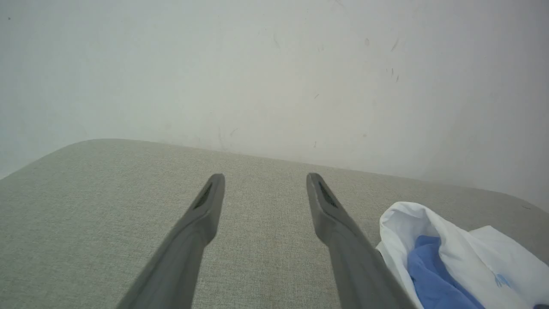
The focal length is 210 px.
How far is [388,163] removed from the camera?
0.609 meters

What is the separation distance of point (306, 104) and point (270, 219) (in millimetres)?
347

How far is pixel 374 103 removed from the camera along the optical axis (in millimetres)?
530

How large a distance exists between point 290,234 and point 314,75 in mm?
382

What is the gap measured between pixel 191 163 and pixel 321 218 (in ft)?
1.155

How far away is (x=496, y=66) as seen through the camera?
1.555ft

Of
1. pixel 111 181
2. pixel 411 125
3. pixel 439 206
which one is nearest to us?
pixel 111 181

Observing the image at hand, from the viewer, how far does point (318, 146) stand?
592mm

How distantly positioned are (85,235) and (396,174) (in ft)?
2.288

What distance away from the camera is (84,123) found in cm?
58.5

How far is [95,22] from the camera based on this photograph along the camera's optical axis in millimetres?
463

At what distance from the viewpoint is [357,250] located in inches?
2.44

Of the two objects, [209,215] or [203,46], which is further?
[203,46]

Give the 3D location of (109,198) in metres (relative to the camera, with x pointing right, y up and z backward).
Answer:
(-0.211, -0.063, -0.269)

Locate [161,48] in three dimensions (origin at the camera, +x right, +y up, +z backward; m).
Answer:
(-0.258, 0.237, -0.486)

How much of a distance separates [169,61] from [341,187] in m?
0.478

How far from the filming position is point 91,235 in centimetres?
21.6

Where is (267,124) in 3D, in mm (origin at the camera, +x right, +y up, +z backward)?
(-13, 67, -568)

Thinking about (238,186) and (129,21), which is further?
(129,21)

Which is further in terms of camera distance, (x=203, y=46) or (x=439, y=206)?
(x=203, y=46)

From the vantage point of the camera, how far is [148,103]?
1.809 ft

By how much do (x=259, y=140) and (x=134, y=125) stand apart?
0.350 m

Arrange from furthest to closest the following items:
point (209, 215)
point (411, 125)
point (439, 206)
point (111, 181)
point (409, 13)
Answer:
point (411, 125), point (409, 13), point (439, 206), point (111, 181), point (209, 215)
